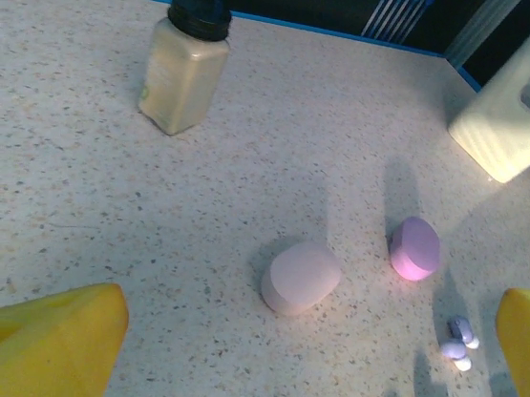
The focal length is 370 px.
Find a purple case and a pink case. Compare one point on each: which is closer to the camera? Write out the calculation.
Purple case: pixel (415, 248), depth ~ 31.9 cm
Pink case: pixel (301, 277), depth ~ 24.9 cm
Depths: 24.9 < 31.9
Closer to the camera: pink case
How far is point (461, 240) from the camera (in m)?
0.399
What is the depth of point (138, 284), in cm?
22.3
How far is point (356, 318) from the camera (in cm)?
27.7
